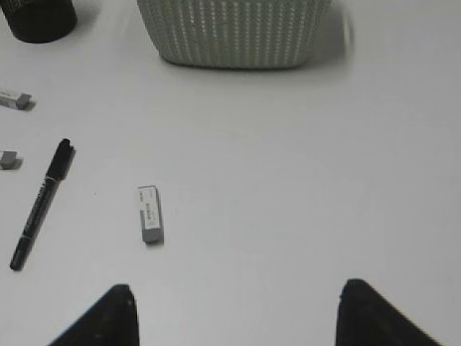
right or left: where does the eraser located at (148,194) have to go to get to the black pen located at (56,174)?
left
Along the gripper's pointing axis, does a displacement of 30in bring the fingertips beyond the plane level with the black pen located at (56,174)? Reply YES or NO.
YES
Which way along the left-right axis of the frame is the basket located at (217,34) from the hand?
left
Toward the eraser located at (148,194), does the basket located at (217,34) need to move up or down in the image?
down
